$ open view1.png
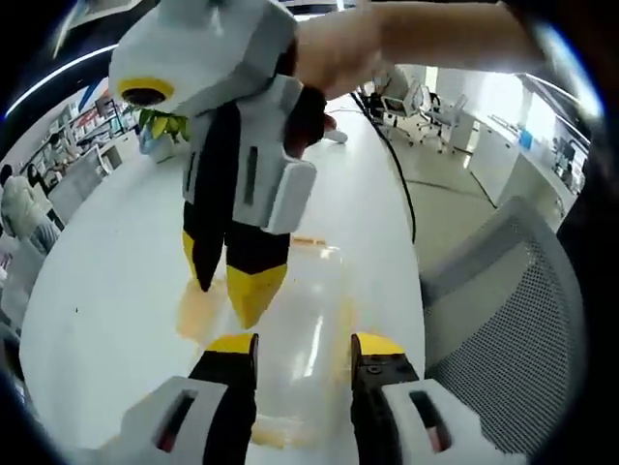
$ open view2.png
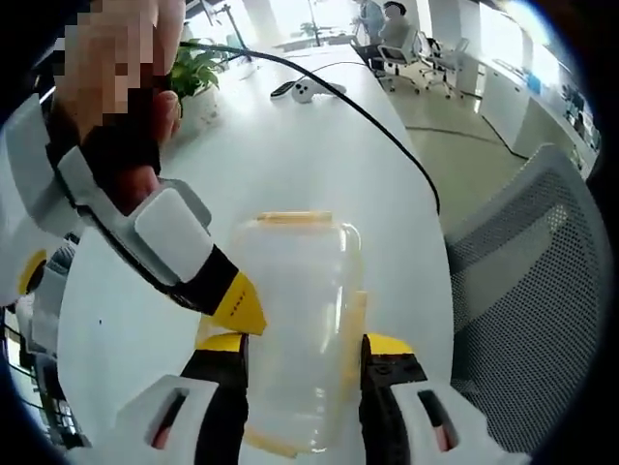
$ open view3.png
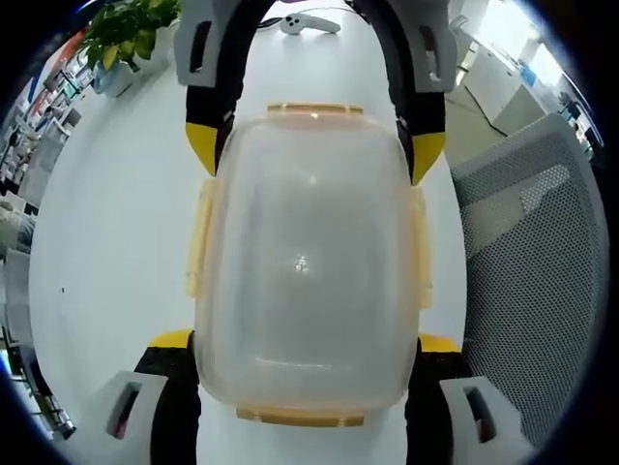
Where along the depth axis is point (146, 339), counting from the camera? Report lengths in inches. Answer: I'd estimate 5.7 inches.
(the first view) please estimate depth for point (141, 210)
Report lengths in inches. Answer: It's 14.7 inches away.
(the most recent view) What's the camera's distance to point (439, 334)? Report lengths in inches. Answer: Maybe 5.6 inches.
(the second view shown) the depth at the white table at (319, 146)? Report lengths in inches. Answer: Approximately 12.5 inches.
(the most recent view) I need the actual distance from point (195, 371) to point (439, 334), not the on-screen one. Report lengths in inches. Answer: Approximately 7.4 inches.
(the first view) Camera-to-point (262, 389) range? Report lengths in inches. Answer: Maybe 6.5 inches.
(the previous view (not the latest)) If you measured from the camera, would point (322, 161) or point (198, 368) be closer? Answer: Looks like point (198, 368).
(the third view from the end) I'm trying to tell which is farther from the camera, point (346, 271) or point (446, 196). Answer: I think point (446, 196).
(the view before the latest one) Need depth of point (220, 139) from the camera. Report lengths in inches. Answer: Looks like 16.5 inches.
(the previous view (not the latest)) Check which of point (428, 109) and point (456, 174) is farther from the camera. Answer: Point (428, 109) is deeper.
